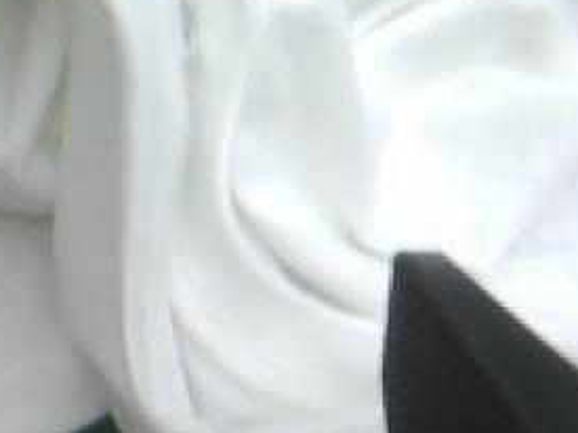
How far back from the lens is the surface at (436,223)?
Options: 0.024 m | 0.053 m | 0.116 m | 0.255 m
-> 0.255 m
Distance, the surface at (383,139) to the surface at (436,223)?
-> 0.023 m
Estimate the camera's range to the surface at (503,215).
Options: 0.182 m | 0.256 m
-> 0.256 m
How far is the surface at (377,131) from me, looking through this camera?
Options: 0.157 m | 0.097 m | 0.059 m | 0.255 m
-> 0.255 m
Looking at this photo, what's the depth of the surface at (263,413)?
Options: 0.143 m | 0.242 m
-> 0.242 m
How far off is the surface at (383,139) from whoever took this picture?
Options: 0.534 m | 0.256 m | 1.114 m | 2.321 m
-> 0.256 m
